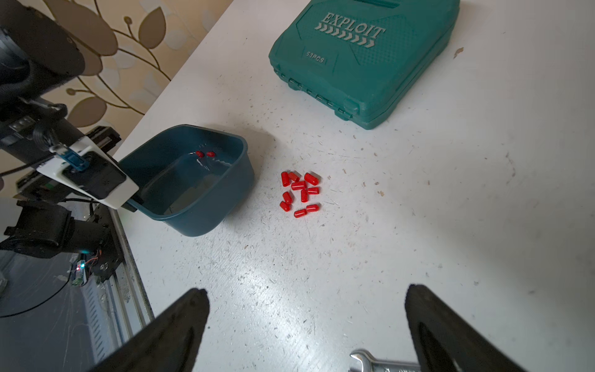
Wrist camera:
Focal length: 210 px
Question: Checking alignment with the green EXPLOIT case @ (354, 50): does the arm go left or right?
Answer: Right!

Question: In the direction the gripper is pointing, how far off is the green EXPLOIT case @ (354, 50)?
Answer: 28.3 centimetres in the pointing direction.

